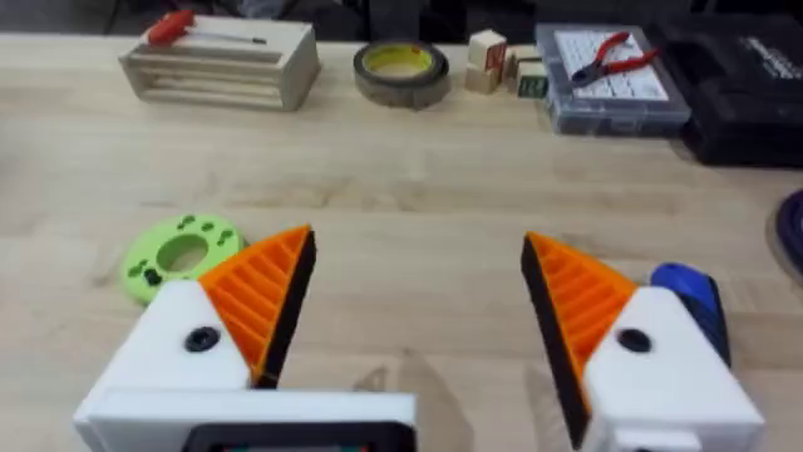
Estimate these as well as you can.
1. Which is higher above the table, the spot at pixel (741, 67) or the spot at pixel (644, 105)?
The spot at pixel (741, 67)
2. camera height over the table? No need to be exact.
298 millimeters
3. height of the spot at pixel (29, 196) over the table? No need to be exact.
0 millimeters
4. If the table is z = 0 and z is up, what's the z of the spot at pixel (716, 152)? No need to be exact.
19 millimeters
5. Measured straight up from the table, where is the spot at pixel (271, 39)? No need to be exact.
53 millimeters
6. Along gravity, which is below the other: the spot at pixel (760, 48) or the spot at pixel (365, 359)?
The spot at pixel (365, 359)
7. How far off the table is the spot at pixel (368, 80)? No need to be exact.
25 millimeters
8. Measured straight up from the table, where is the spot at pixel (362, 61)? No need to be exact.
24 millimeters
